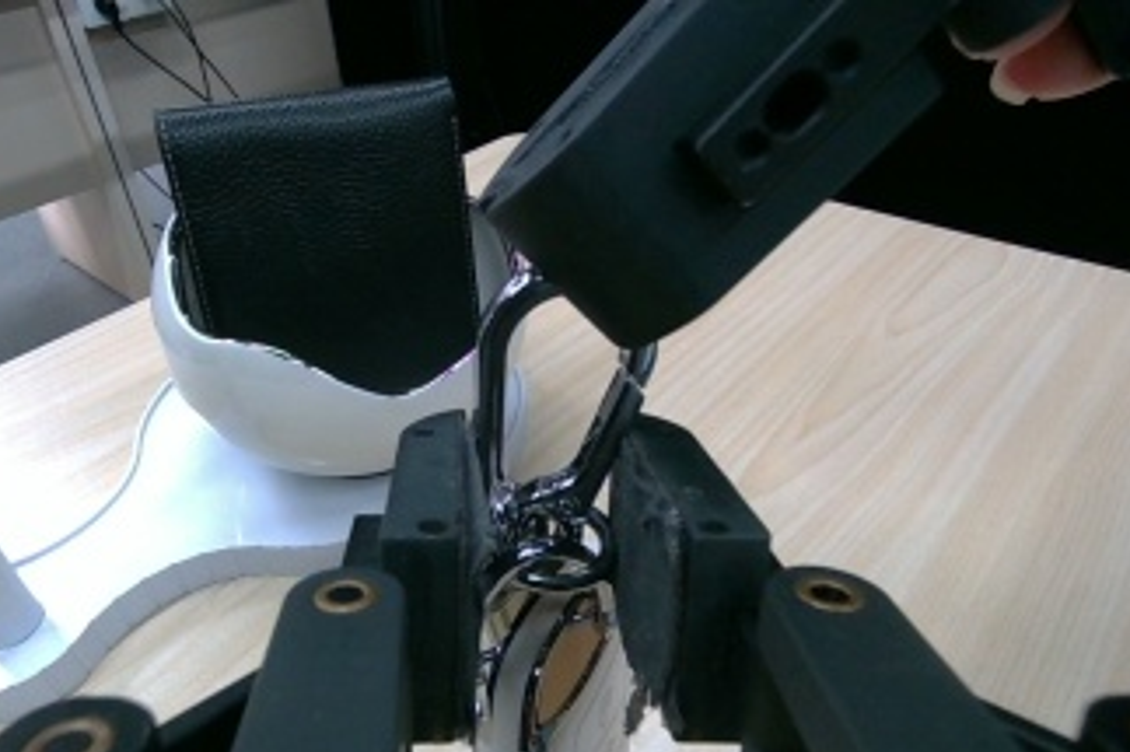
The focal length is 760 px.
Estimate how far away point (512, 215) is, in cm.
9.0
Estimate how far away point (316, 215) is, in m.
0.253
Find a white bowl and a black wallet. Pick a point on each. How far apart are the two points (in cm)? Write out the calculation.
White bowl: pixel (316, 428), depth ≈ 24.4 cm
Black wallet: pixel (316, 176), depth ≈ 25.0 cm
Offset across the image ≈ 8.3 cm
Depth offset = 25.0 − 24.4 = 0.6 cm
Distance = √(offset across the image² + depth offset²) = √(8.3² + 0.6²) = 8.3 cm
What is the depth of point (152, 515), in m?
0.281
